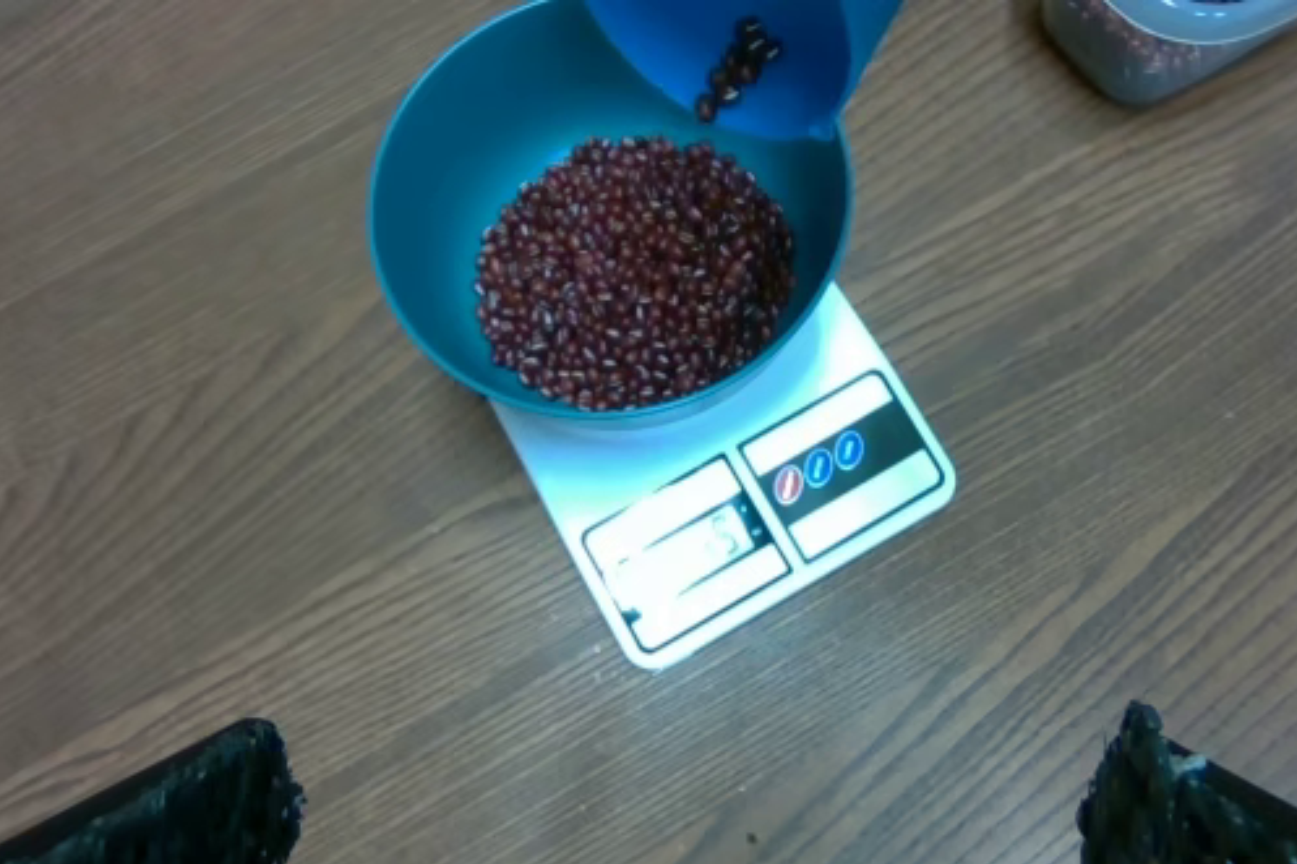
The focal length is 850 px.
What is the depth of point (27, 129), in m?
0.43
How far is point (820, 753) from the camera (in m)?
0.33
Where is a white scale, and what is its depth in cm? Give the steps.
Position in the image: (713, 507)
Opposite edges: (566, 545), (888, 361)
Span in pixels = sqrt((888 - 566)**2 + (545 - 361)**2) = 371 px
Physical span ~ 15.2 cm
Distance from the camera = focal length * physical span / span in pixels = 850 * 15.2 / 371 = 34.8 cm
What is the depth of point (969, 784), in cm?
32.7
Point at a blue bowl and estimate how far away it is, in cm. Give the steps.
Position in the image: (533, 90)
Opposite edges: (390, 125), (792, 331)
Span in pixels = sqrt((792 - 390)**2 + (331 - 125)**2) = 452 px
Physical span ~ 16.2 cm
Distance from the camera = focal length * physical span / span in pixels = 850 * 16.2 / 452 = 30.5 cm
